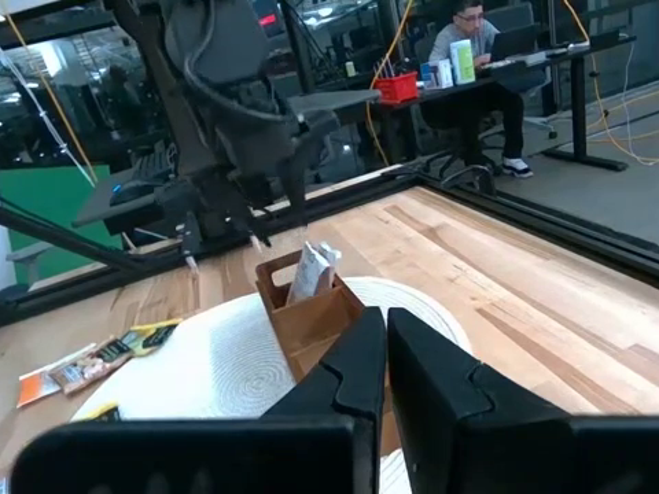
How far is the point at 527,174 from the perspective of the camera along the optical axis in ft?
10.959

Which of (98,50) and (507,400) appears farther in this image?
(98,50)

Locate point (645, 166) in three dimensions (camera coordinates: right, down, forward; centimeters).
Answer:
(215.8, -54.8, 291.3)

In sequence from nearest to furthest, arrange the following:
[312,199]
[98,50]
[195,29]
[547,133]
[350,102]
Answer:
[195,29] → [312,199] → [350,102] → [98,50] → [547,133]

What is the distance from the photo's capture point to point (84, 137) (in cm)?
353.0

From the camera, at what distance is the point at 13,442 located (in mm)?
422

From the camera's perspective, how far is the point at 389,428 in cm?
30.2

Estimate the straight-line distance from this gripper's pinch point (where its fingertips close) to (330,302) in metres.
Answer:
0.315

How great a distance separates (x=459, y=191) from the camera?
0.703 m

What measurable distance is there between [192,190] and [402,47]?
2922 mm

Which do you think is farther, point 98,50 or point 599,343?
point 98,50

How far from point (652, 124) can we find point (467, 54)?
2184 millimetres

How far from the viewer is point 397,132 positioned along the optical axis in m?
3.079

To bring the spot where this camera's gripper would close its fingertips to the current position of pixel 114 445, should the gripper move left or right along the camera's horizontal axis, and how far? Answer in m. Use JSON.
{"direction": "left", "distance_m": 0.032}

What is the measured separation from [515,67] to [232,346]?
8.814 ft

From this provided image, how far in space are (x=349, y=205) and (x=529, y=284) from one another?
0.415 metres

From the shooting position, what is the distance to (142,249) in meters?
0.894

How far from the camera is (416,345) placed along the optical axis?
81 mm

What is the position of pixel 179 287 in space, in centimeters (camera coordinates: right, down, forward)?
(-22.1, 6.0, 66.6)

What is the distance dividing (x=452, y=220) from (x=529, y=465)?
0.620 m

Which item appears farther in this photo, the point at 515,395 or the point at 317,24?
the point at 317,24

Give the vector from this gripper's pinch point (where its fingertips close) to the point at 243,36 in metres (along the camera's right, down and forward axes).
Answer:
(-0.076, -0.169, 0.209)

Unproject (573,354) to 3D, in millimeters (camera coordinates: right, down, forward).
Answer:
(189, 84, 334)

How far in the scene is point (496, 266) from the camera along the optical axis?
485 mm

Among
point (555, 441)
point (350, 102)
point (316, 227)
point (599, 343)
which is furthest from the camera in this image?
point (350, 102)

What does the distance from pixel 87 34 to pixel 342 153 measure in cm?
210.2

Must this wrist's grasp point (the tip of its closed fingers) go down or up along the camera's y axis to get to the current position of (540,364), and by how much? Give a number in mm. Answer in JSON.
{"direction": "down", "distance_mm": 72}
